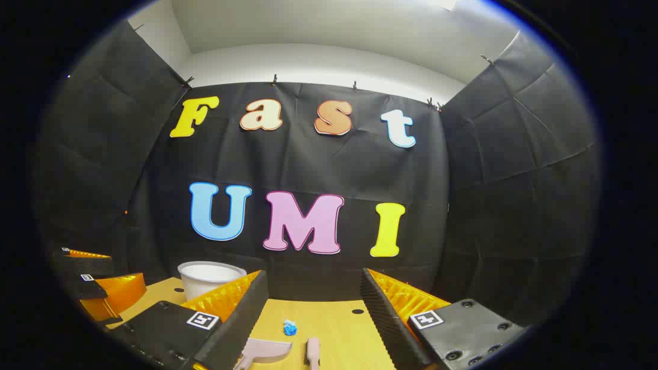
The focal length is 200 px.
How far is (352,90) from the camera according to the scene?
3.624 feet

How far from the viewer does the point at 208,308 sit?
0.215 feet

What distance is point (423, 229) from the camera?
901 mm

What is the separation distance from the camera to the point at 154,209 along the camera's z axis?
720 mm

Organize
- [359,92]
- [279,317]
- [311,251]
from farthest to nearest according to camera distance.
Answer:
[359,92]
[311,251]
[279,317]

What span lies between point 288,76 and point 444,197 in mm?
1398

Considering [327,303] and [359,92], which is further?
[359,92]

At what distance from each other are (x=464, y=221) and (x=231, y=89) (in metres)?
1.639

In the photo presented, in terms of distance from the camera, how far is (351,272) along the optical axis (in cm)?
80.8

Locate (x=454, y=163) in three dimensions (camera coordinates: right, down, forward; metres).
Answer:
(0.767, -0.152, 0.979)

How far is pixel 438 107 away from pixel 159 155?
1949 mm

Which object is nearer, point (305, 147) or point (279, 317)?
point (279, 317)

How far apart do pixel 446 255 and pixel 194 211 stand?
4.434 feet

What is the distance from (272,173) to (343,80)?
3.148ft

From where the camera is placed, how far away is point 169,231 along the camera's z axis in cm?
71.6

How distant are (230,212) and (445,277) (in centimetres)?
117.6

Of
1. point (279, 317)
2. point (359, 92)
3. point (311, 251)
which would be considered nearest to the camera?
point (279, 317)

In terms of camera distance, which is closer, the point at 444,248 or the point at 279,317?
the point at 279,317

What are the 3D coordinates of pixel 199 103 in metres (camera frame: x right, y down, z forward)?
(-0.819, -0.616, 0.924)

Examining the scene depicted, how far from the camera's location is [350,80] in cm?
122.7

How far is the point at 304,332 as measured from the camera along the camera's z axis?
0.469 metres

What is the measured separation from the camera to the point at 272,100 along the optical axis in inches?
38.87

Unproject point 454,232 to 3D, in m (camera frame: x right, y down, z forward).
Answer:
(0.691, 0.286, 0.852)
